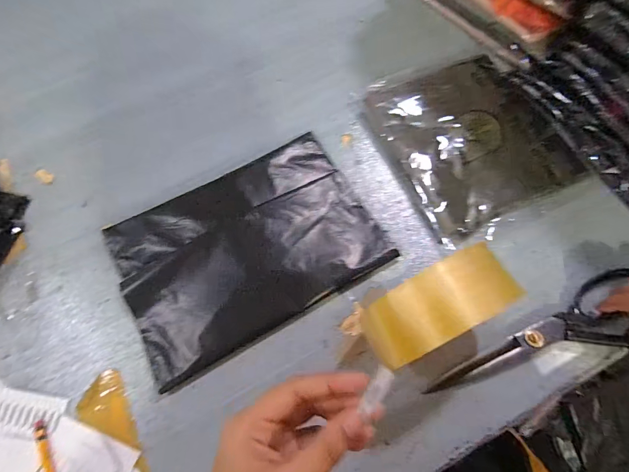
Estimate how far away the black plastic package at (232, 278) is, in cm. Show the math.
Endpoints: (130, 312), (350, 184)
Physical size ≈ 27.7 cm
Size in the image = √((350 - 130)² + (312 - 184)²) = 255 px
Focal length ≈ 350 px
Depth = focal length × physical size / size in the image = 350 × 27.7 / 255 = 38.0 cm
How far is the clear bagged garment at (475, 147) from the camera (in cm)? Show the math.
Endpoints: (386, 83), (466, 238)
Physical size ≈ 21.3 cm
Size in the image = √((466 - 386)² + (238 - 83)²) = 174 px
Depth = focal length × physical size / size in the image = 350 × 21.3 / 174 = 42.8 cm
